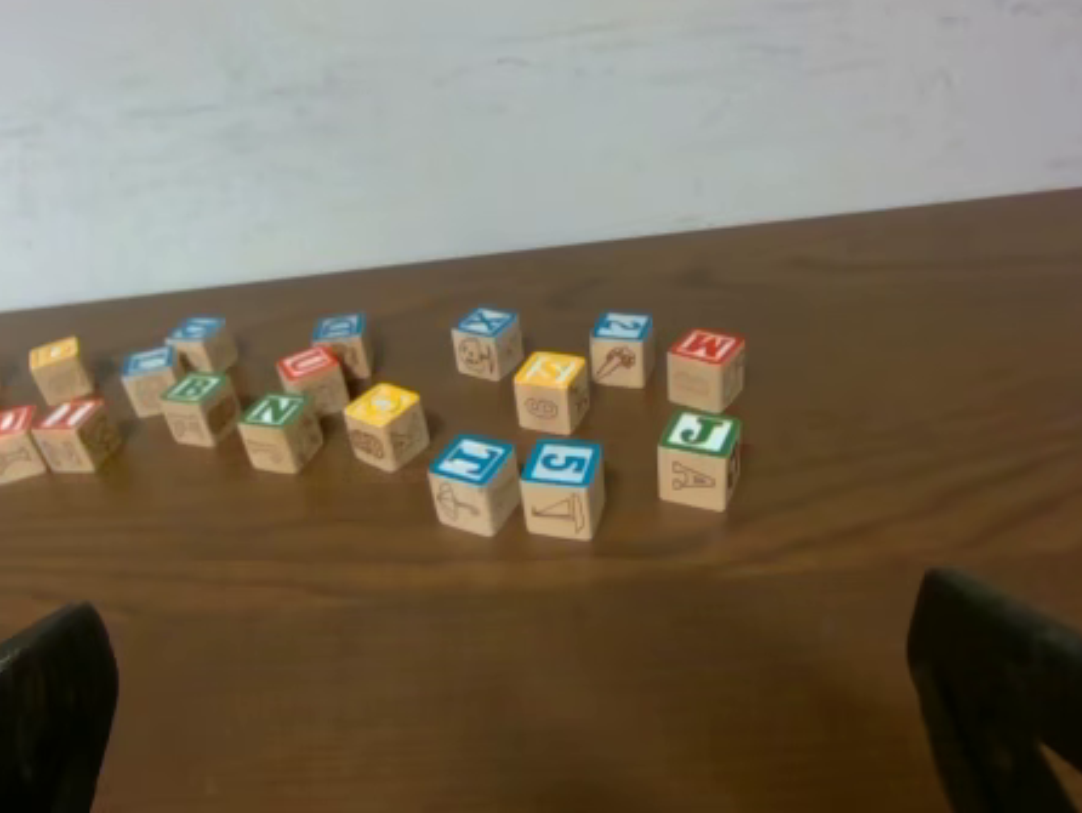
Q: For this image, determine the depth of the yellow-faced cube at (386,421). Report lengths in inches.
A: 15.2
Q: How far should the jaws open to grab the yellow-faced cube at (386,421) (inches)?
A: 1.6
